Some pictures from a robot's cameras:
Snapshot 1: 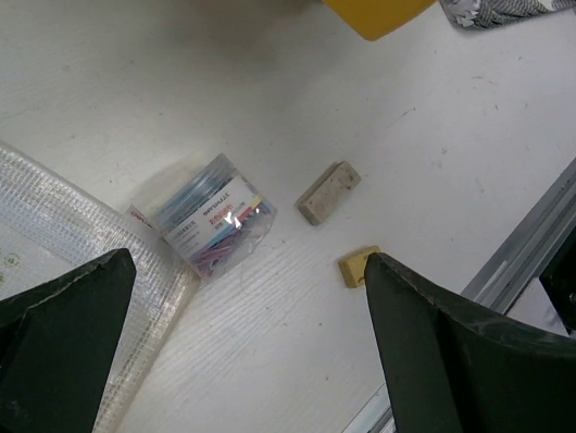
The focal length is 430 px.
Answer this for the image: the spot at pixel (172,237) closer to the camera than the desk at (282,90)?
Yes

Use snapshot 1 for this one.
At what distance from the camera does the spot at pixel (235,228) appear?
Its depth is about 23.6 centimeters.

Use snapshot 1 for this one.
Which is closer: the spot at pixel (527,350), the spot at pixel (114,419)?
Looks like the spot at pixel (527,350).

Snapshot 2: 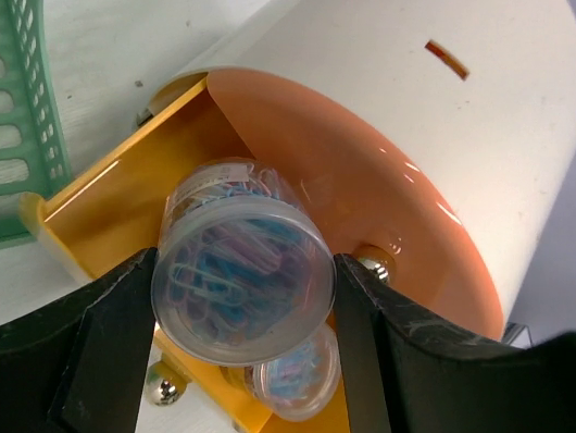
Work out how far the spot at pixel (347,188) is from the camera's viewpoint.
It's about 18.2 centimeters away.

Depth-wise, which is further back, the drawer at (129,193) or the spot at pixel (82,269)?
Looks like the drawer at (129,193).

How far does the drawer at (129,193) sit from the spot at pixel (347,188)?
12.7 centimeters or so.

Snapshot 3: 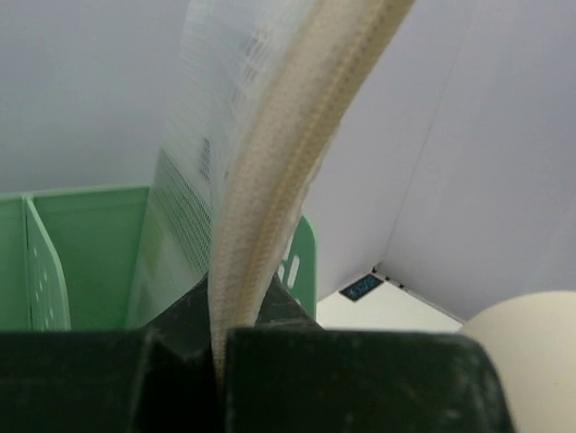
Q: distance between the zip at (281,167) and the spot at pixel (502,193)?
Somewhere around 73.0 centimeters.

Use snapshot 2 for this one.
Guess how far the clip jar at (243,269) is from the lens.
Looks like 13.2 centimeters.

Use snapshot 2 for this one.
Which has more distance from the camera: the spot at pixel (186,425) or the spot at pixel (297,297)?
The spot at pixel (186,425) is farther.

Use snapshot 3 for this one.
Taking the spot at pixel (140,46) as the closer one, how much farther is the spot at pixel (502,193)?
About 43.2 centimeters further away.

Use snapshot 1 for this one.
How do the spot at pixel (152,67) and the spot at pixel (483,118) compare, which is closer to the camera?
The closer one is the spot at pixel (152,67).

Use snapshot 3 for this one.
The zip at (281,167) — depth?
The camera is 6.9 centimeters from the zip at (281,167).

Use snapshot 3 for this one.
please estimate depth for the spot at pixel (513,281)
The camera is 72.5 centimeters from the spot at pixel (513,281).

